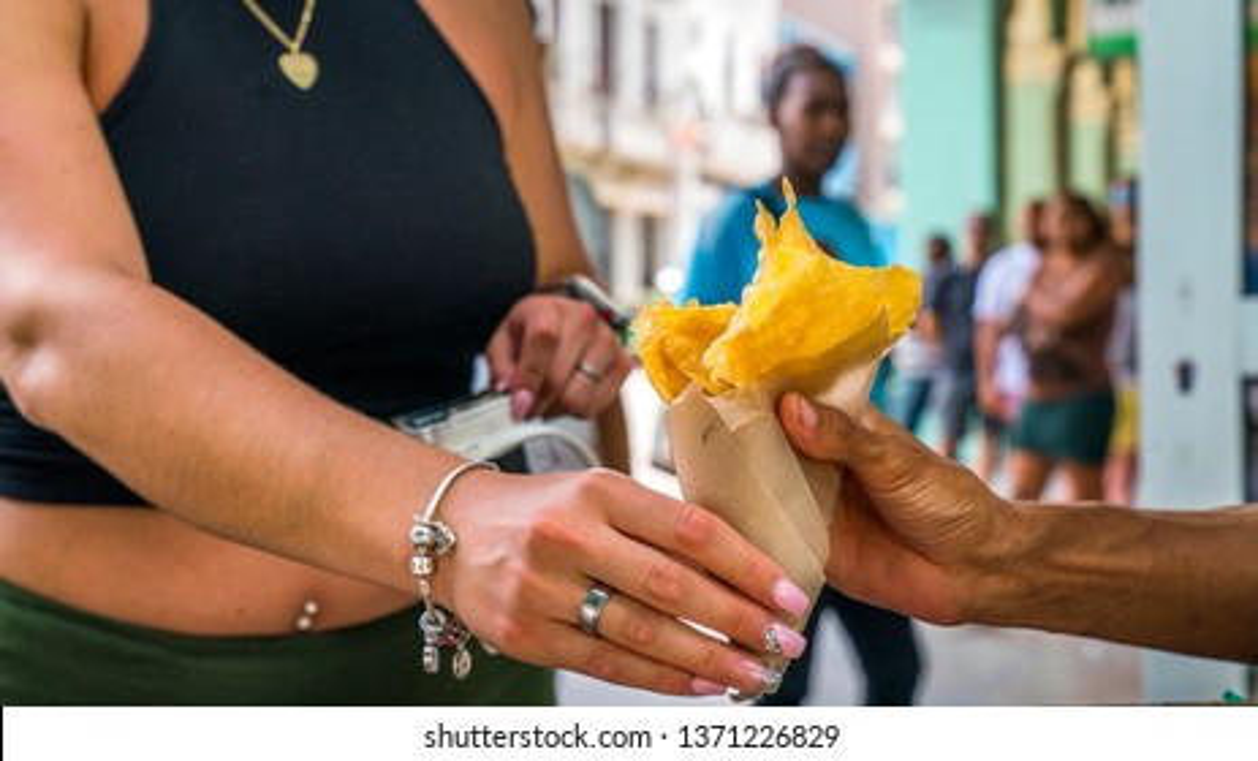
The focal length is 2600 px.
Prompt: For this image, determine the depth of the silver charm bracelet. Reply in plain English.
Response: The depth of the silver charm bracelet is 4.0 feet.

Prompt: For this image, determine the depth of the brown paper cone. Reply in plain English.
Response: The depth of the brown paper cone is 4.2 feet.

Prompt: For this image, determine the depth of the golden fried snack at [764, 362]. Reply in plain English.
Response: The depth of the golden fried snack at [764, 362] is 4.1 feet.

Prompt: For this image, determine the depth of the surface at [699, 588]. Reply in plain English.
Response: The depth of the surface at [699, 588] is 3.9 feet.

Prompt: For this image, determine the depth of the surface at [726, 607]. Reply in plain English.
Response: The depth of the surface at [726, 607] is 3.9 feet.

